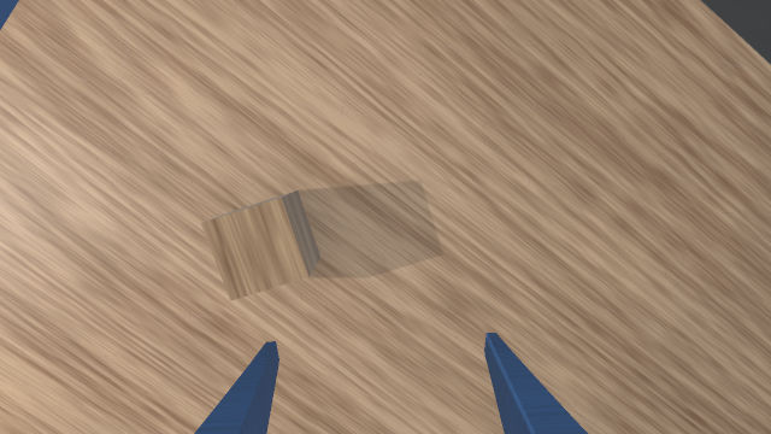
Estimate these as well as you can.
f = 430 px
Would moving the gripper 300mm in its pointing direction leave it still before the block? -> Nope
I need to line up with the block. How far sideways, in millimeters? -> left by 69
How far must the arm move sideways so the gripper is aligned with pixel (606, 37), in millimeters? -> right by 160
